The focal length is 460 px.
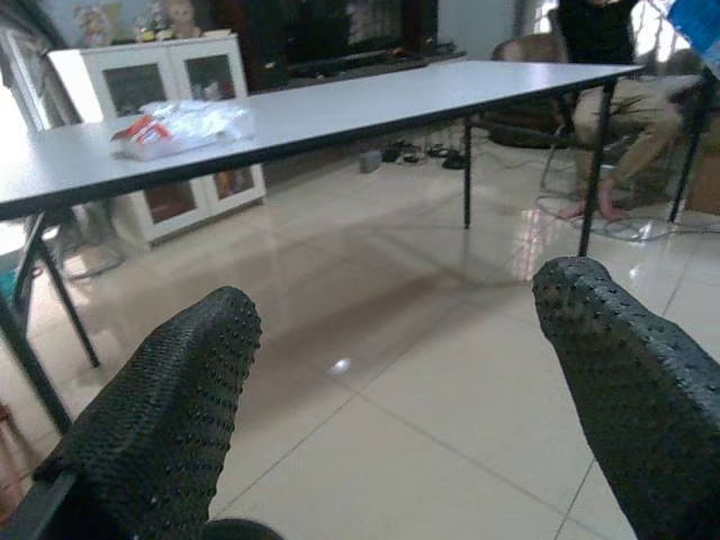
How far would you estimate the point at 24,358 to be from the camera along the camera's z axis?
74.3 centimetres

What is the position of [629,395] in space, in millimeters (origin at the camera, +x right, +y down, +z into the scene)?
(40, 19, 68)

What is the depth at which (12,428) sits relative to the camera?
111.9 cm

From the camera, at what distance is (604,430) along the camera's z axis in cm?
7.2

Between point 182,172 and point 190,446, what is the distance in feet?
2.496

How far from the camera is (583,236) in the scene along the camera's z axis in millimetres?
1518

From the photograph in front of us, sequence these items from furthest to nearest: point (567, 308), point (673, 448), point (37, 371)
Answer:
point (37, 371)
point (567, 308)
point (673, 448)

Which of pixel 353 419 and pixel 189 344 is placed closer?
pixel 189 344

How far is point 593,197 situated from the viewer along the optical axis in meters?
1.470

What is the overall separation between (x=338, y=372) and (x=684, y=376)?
1.222 m

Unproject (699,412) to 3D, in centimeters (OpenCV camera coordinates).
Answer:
(4.3, 1.8, 5.8)

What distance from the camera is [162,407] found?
0.206 ft

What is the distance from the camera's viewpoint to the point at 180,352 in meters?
0.069

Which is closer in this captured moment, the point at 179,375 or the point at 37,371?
the point at 179,375

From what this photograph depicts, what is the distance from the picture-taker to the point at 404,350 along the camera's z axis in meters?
1.303

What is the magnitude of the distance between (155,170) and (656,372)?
2.581ft

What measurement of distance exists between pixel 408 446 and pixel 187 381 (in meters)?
1.041
